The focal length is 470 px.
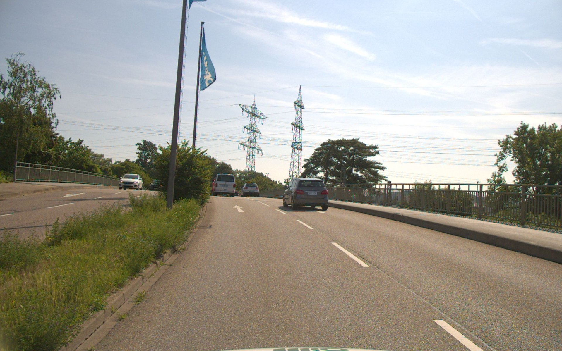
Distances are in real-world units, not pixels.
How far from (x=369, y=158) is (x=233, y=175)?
29.0 meters

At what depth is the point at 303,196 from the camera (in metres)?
22.1

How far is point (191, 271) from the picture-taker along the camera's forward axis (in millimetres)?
7790

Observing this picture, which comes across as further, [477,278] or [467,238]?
[467,238]

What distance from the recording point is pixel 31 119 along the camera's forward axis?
32.8 m

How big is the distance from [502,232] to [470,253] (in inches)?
89.5

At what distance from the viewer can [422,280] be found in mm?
7194

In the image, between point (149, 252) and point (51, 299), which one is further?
point (149, 252)

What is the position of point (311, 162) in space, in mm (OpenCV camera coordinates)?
(3594, -1366, 65221)

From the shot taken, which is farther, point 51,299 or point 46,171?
point 46,171

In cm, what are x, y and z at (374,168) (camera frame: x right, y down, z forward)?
(1252, -57, 6626)

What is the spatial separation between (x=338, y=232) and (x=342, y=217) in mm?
5249

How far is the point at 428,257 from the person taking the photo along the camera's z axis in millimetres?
9264

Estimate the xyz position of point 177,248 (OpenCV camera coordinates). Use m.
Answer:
(-2.18, 1.46, 9.52)

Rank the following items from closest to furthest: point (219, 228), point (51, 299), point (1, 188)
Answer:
point (51, 299) < point (219, 228) < point (1, 188)

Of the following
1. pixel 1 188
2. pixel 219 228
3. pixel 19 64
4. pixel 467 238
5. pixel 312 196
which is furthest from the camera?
pixel 19 64

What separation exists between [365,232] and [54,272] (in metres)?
8.86

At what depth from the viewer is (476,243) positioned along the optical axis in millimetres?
11177

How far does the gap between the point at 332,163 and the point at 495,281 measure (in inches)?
2149

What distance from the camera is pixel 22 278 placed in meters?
5.66

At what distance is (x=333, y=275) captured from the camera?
753cm

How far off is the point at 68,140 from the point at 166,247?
180ft

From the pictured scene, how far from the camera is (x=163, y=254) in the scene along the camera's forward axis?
8418 mm
